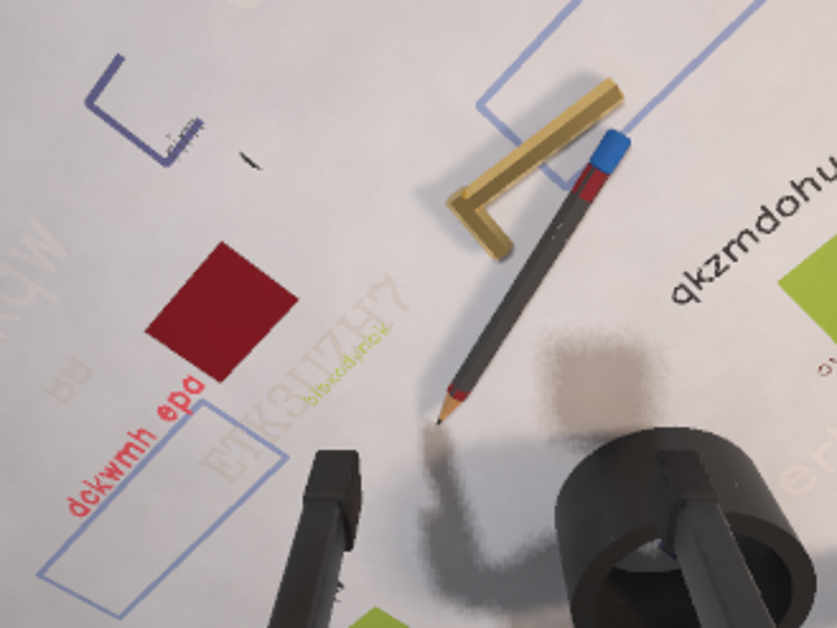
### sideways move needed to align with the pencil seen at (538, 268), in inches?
right by 0.6 in

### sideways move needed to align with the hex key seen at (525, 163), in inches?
right by 0.4 in

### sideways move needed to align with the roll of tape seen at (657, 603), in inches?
right by 3.0 in

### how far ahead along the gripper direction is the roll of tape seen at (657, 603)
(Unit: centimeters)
8.9 cm

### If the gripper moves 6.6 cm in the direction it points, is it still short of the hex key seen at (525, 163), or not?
yes

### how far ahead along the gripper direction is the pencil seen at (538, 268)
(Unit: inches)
3.8 in

